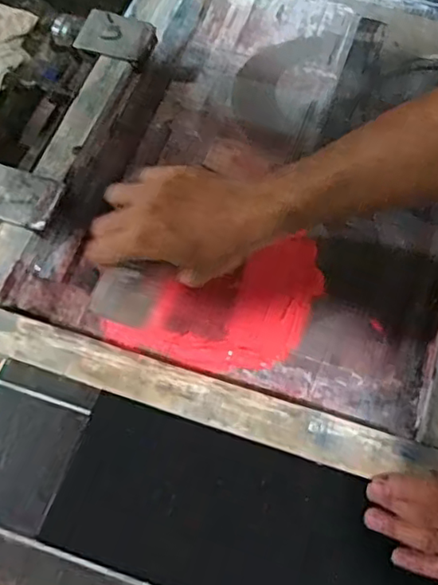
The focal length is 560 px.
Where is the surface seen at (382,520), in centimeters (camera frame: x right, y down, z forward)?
(14.0, 18.0, 50.7)

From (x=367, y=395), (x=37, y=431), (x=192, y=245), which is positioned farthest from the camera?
(x=37, y=431)

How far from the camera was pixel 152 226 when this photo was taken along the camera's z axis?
1.452 ft

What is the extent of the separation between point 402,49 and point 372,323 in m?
0.333

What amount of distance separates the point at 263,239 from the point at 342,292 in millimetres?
166

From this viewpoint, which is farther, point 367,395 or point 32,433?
point 32,433

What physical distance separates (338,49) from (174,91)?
204 mm

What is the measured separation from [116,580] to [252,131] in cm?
41.4

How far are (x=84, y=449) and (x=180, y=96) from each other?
0.366 meters

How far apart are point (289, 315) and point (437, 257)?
156 mm

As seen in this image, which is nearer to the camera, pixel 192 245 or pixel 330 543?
pixel 192 245

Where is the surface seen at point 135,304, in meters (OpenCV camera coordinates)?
(-0.065, 0.002, 0.523)

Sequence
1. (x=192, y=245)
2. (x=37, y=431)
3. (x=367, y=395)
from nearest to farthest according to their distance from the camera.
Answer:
(x=192, y=245), (x=367, y=395), (x=37, y=431)

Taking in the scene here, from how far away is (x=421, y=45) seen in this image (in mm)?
607

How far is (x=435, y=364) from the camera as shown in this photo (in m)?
0.507

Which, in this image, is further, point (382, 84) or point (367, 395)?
point (382, 84)

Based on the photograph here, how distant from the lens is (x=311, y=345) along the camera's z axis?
1.823 ft

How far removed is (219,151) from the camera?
620mm

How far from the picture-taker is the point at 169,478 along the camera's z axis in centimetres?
57.6

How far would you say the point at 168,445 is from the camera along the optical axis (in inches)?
22.96

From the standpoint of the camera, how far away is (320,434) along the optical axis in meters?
0.508

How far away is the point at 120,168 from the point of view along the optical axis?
0.637 meters

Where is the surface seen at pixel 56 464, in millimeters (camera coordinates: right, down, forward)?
(-130, 135, 584)
